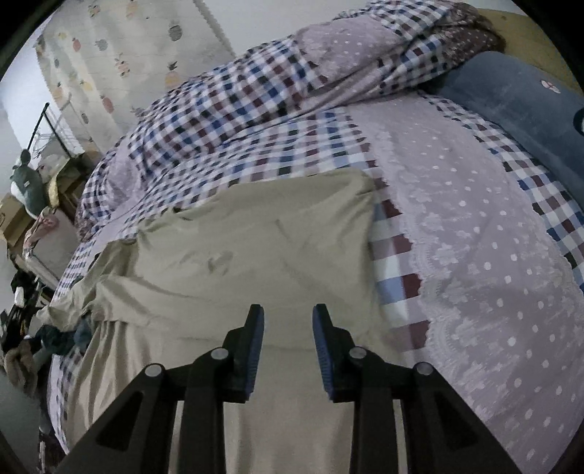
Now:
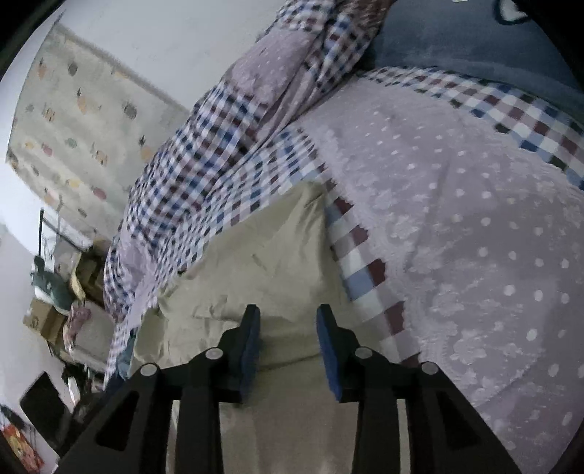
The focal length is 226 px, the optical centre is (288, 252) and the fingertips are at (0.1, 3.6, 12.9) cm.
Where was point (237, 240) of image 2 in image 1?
[258, 198]
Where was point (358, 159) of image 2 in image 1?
[412, 172]
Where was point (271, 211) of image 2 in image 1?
[306, 183]
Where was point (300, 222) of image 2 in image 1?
[344, 208]
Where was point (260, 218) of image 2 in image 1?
[291, 186]
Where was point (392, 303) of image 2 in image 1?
[420, 320]
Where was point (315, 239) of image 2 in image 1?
[360, 233]
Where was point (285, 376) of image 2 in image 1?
[292, 364]
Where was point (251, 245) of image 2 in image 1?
[276, 210]
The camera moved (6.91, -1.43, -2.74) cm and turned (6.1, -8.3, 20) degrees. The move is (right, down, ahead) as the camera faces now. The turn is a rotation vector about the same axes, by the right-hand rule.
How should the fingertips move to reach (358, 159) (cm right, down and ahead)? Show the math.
In image 1: (412, 172)
Lens distortion: too large to triangulate
Estimated depth ≈ 28.0 cm
Right of the camera ≈ 9.6 cm
Down from the camera ≈ -12.8 cm
From the fingertips = (right, down, depth) - fingertips = (9.6, -12.8, 28.0) - (0.1, 3.6, 12.9) = (9.5, -16.4, 15.1) cm
Between the fingers? no
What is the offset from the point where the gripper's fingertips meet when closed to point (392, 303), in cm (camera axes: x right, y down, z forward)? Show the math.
In image 1: (420, 320)
Lens distortion: too large to triangulate
Estimated depth ≈ 17.1 cm
Right of the camera ≈ 8.8 cm
Down from the camera ≈ 4.3 cm
From the fingertips = (right, down, depth) - fingertips = (8.8, 4.3, 17.1) - (0.1, 3.6, 12.9) = (8.7, 0.7, 4.2) cm
Between the fingers? no
